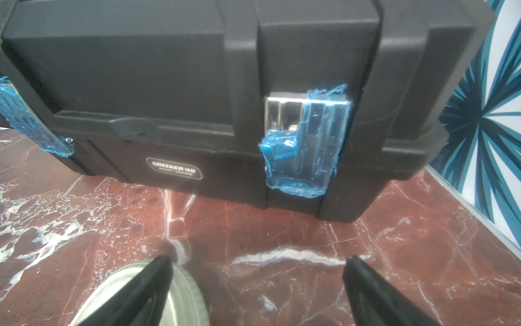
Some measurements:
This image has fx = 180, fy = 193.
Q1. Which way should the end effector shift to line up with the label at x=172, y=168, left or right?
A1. Hmm, left.

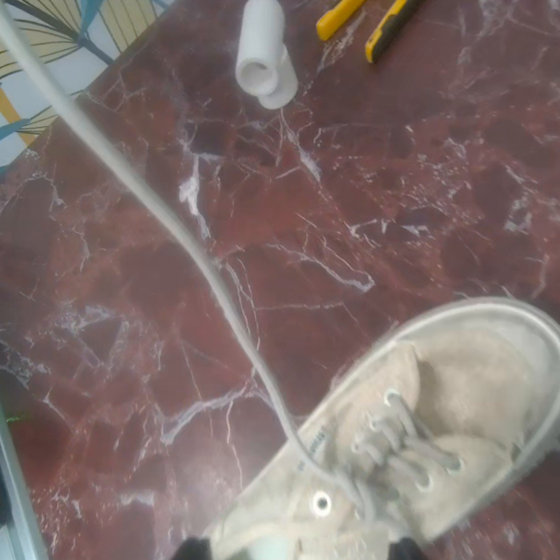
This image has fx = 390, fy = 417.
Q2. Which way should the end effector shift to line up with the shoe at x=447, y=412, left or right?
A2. Hmm, right.

